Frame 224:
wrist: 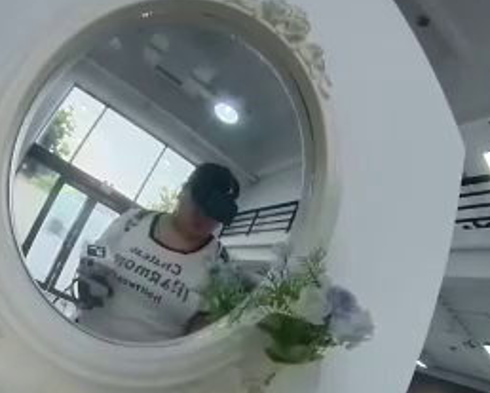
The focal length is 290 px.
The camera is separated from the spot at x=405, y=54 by 0.873 m.
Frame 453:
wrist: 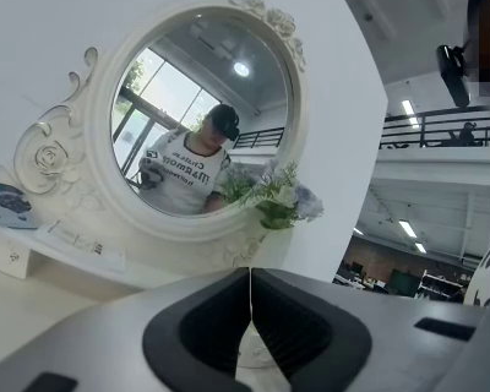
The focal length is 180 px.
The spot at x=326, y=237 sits 0.702 m from the camera.
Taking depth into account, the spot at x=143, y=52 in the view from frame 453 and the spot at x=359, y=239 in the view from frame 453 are 6.229 m apart.
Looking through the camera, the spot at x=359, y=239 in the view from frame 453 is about 5.049 m away.
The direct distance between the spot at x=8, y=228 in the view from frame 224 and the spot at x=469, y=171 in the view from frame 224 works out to 5.849 m.
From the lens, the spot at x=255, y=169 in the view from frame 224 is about 0.508 m away.
